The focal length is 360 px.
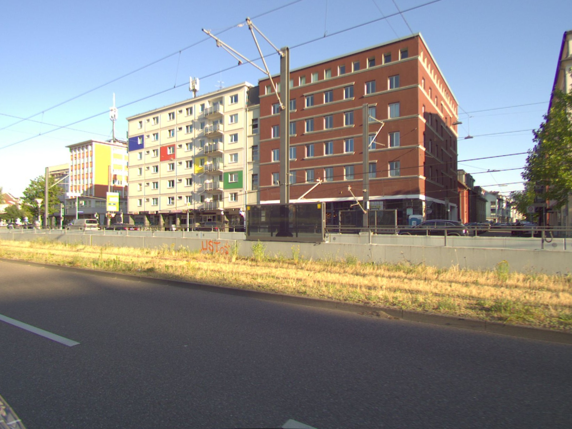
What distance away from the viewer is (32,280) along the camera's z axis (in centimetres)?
869

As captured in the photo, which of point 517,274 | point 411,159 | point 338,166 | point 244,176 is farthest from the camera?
point 244,176

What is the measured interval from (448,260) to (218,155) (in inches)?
1871

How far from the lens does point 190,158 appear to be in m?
56.5

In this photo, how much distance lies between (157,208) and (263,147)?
2432 centimetres

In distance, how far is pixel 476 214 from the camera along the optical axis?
81863 millimetres

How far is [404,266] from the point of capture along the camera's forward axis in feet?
30.7

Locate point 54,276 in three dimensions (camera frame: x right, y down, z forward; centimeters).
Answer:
(-618, 160, 922)

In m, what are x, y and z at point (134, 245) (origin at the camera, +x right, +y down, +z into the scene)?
(-7.00, 1.38, 16.16)

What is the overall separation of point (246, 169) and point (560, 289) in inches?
1788

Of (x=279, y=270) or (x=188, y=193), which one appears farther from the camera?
(x=188, y=193)

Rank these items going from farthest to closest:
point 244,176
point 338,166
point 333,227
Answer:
point 244,176, point 338,166, point 333,227

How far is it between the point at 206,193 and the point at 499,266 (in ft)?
161

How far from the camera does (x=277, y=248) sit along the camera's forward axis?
1194 cm

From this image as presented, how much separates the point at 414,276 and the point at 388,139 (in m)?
33.9

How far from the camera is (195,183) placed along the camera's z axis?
55.9 m

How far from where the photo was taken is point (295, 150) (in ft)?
150

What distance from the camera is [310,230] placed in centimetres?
1128

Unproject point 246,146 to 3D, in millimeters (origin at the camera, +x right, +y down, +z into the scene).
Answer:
(-5669, -9483, 50536)

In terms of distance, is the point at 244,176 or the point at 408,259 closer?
the point at 408,259

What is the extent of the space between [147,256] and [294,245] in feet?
19.7

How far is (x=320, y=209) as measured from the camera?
1104 centimetres

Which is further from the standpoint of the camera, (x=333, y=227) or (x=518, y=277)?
(x=333, y=227)
